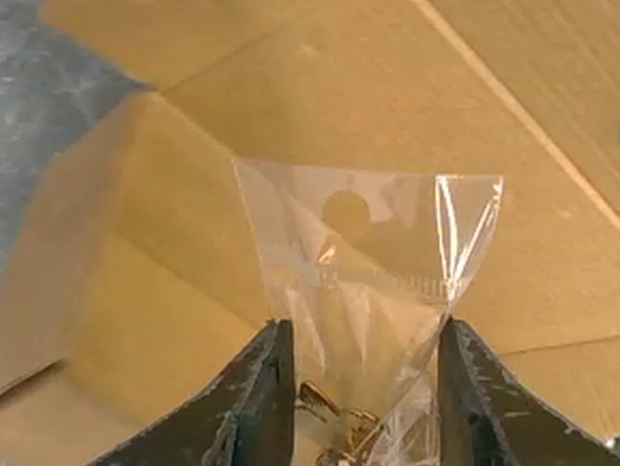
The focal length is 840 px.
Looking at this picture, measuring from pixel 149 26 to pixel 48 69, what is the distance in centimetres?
11.0

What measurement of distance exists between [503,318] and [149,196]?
145mm

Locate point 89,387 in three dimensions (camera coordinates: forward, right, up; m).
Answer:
(0.188, -0.048, -0.034)

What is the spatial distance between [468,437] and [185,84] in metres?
0.15

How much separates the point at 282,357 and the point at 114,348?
8.3 cm

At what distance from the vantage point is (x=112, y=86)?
0.31m

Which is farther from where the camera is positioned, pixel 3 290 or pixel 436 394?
pixel 3 290

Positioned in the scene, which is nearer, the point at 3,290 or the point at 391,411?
the point at 391,411

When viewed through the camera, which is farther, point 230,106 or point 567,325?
point 567,325

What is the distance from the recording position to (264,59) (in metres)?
0.21

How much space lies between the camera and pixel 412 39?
199mm

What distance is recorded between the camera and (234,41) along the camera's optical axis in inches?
8.23

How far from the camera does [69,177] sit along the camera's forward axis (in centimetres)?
24.9

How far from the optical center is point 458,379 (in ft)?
0.39

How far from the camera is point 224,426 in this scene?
9.8cm

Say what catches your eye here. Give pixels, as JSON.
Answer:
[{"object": "clear plastic bag", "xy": [363, 258]}]

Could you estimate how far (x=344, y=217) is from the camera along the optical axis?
0.456ft

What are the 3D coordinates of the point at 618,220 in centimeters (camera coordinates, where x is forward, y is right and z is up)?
(23.4, 8.8, 0.4)
